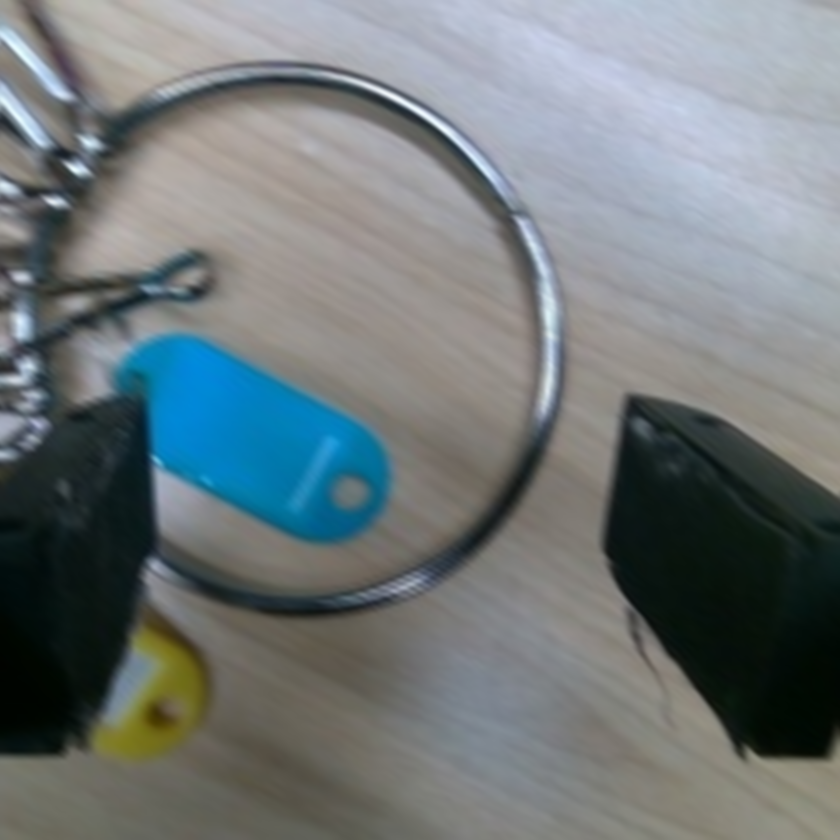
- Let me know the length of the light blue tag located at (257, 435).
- 4.8 cm
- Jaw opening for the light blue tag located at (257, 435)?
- 2.1 cm
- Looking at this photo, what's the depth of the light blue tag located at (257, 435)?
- 12.4 cm
